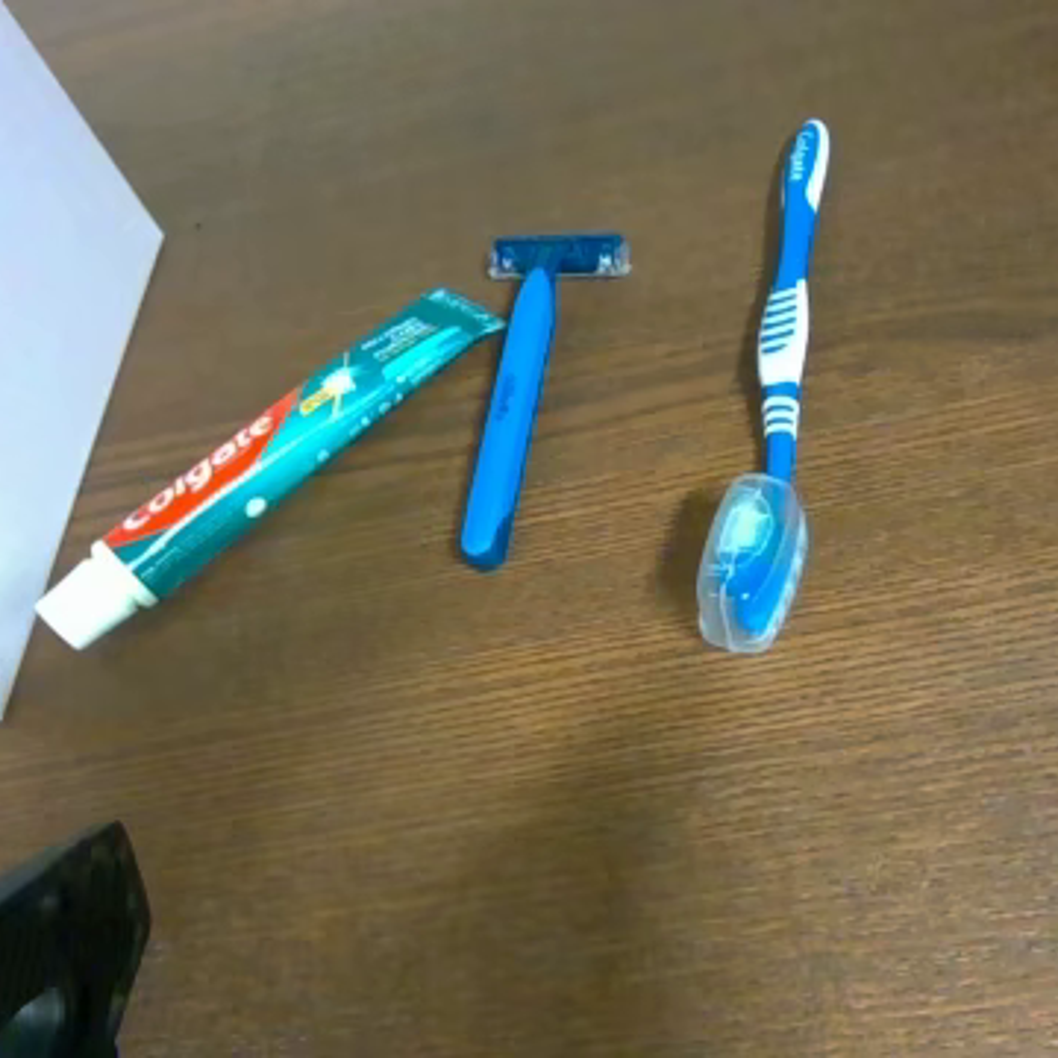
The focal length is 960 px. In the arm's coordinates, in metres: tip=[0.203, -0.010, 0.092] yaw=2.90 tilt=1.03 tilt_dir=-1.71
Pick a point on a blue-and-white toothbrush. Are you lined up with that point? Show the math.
Blue-and-white toothbrush: at (747, 562)
Where the gripper would land, going straight down: (693, 1013)
Offset right in the image ≈ 0.017 m
Offset up in the image ≈ 0.086 m
Image right, in the arm's axes = (cos(yaw), sin(yaw)) = (cos(2.90), sin(2.90)) = (-0.971, 0.239)
Image up, in the arm's axes = (-sin(yaw), cos(yaw)) = (-0.239, -0.971)
Move = offset right · image right + offset up · image up = 0.017 · (-0.971, 0.239) + 0.086 · (-0.239, -0.971) = (-0.037, -0.079) m
Goal = tip + move = (0.203, -0.010) + (-0.037, -0.079) = (0.166, -0.089) m
Distance to move = √((-0.037)² + (-0.079)²) = 0.087 m
Lined up (within 0.02 m)? 0.087 ≥ 0.02, so no
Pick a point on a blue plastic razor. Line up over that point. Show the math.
Blue plastic razor: at (533, 260)
Where the gripper would land, going straight down: (693, 1013)
Offset right in the image ≈ -0.040 m
Offset up in the image ≈ 0.209 m
Image right, in the arm's axes = (cos(yaw), sin(yaw)) = (cos(2.90), sin(2.90)) = (-0.971, 0.239)
Image up, in the arm's axes = (-sin(yaw), cos(yaw)) = (-0.239, -0.971)
Move = offset right · image right + offset up · image up = -0.040 · (-0.971, 0.239) + 0.209 · (-0.239, -0.971) = (-0.011, -0.212) m
Goal = tip + move = (0.203, -0.010) + (-0.011, -0.212) = (0.192, -0.222) m
Distance to move = √((-0.011)² + (-0.212)²) = 0.212 m
Lined up before the move (within 0.02 m)? 0.212 ≥ 0.02, so no
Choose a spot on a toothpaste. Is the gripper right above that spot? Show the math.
Toothpaste: at (174, 533)
Where the gripper would land, going straight down: (693, 1013)
Offset right in the image ≈ -0.126 m
Offset up in the image ≈ 0.110 m
Image right, in the arm's axes = (cos(yaw), sin(yaw)) = (cos(2.90), sin(2.90)) = (-0.971, 0.239)
Image up, in the arm's axes = (-sin(yaw), cos(yaw)) = (-0.239, -0.971)
Move = offset right · image right + offset up · image up = -0.126 · (-0.971, 0.239) + 0.110 · (-0.239, -0.971) = (0.096, -0.137) m
Goal = tip + move = (0.203, -0.010) + (0.096, -0.137) = (0.299, -0.147) m
Distance to move = √(0.096² + (-0.137)²) = 0.167 m
Lined up (within 0.02 m)? 0.167 ≥ 0.02, so no
